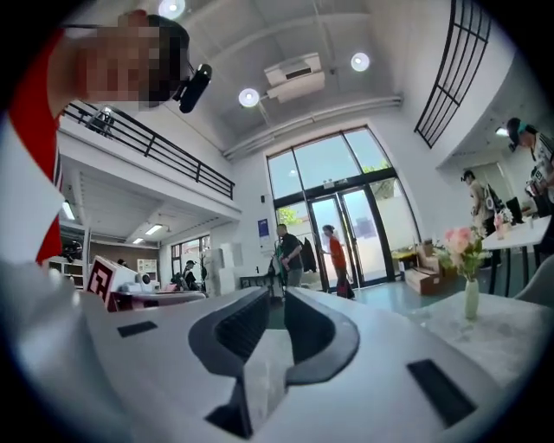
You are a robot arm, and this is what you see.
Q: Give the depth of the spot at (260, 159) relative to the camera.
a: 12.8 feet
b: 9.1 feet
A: a
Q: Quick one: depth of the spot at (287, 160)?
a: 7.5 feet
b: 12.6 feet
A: b
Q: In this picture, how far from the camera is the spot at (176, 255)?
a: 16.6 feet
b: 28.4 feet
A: a
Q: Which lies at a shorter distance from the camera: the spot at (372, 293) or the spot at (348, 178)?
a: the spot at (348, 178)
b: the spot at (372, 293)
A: b
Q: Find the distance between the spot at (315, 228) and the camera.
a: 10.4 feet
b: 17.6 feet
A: a
